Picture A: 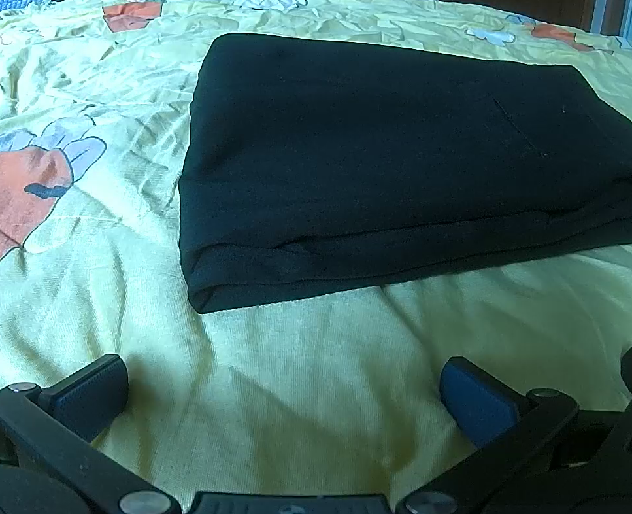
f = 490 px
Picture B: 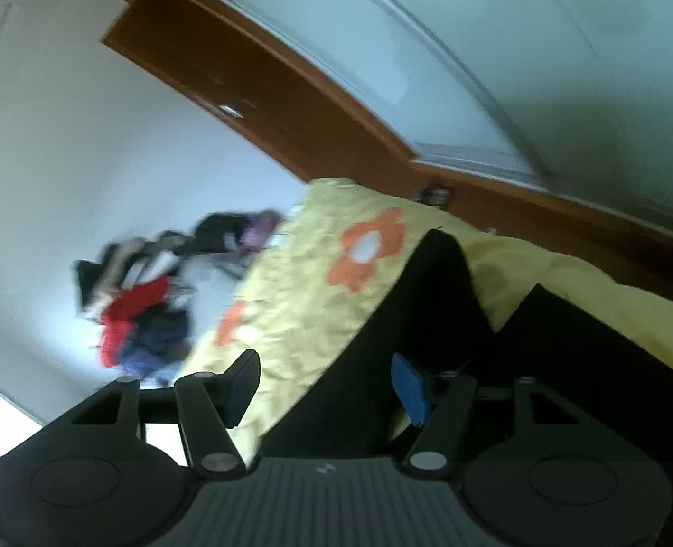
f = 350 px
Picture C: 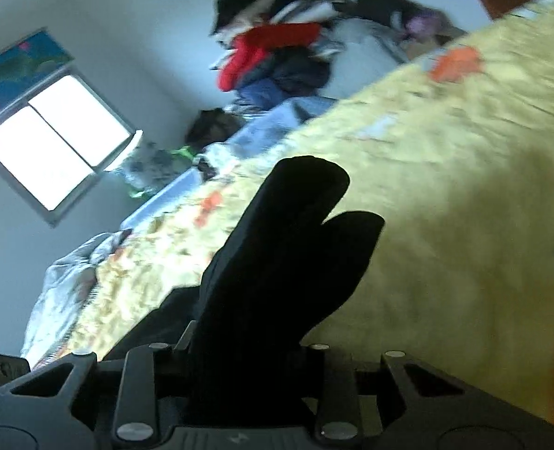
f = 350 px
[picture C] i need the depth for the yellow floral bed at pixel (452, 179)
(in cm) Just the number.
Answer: 25.5
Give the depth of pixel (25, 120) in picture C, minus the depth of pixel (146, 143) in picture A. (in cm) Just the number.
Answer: 182.9
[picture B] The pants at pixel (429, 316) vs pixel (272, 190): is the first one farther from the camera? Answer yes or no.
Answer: no
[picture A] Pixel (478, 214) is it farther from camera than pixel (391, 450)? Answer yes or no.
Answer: yes
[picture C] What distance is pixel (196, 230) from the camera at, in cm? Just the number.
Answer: 69.1
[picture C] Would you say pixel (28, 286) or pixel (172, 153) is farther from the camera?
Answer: pixel (172, 153)
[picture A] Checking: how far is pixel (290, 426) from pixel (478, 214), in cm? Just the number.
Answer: 11.2
